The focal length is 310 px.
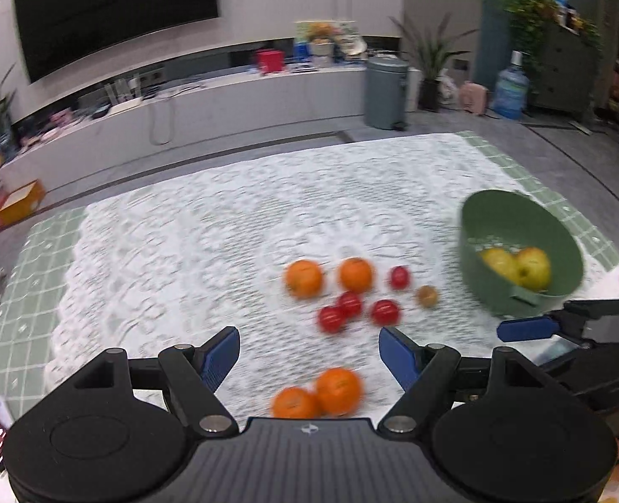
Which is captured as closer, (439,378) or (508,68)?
(439,378)

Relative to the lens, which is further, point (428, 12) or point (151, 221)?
point (428, 12)

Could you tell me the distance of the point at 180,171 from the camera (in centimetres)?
143.4

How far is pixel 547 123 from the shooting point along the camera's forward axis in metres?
2.087

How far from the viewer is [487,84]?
2.117 metres

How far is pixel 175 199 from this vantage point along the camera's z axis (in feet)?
1.770

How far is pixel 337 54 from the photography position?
1700mm

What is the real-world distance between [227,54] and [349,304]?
1.868 m

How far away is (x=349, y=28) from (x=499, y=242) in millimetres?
1820

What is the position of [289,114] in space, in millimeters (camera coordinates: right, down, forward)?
(-116, -795, 1709)

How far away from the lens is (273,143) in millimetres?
1592

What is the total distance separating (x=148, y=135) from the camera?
150.5 centimetres

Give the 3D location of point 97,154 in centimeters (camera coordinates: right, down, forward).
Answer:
(-121.4, -56.2, 144.8)

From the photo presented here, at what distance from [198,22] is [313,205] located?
1628 mm

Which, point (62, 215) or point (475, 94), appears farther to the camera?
point (475, 94)

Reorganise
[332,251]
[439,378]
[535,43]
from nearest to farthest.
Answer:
[439,378]
[332,251]
[535,43]

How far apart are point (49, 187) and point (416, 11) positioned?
2664 mm

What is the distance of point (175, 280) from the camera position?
0.403 metres

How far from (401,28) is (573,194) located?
4.980 feet

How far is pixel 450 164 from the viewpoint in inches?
23.76

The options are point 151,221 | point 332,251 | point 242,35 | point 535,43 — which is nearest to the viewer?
point 332,251

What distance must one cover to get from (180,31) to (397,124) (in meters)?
1.388

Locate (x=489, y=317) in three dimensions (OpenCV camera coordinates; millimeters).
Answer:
(226, 82, 343)
